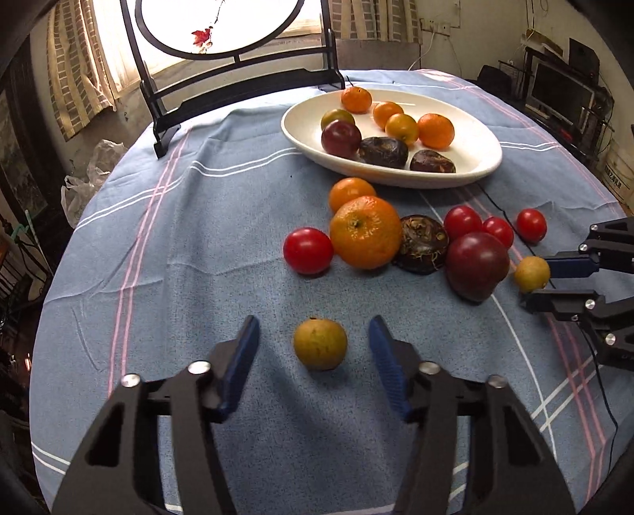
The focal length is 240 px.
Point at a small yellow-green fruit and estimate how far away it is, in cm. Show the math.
Location: (320, 344)
Opposite edges: (292, 341), (347, 348)
Size in the image = √((347 - 292)² + (348 - 341)²) = 55 px
Physical size ≈ 2.6 cm
Distance from the camera = focal length × physical size / size in the image = 240 × 2.6 / 55 = 11.3 cm
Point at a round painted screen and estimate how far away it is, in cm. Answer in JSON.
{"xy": [238, 85], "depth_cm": 34.3}
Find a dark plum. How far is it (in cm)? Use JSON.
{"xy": [478, 264], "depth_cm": 11.1}
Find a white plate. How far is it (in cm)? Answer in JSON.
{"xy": [301, 131], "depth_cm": 24.8}
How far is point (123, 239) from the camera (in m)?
0.201
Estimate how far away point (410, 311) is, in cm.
13.1
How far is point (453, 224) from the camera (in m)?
0.141
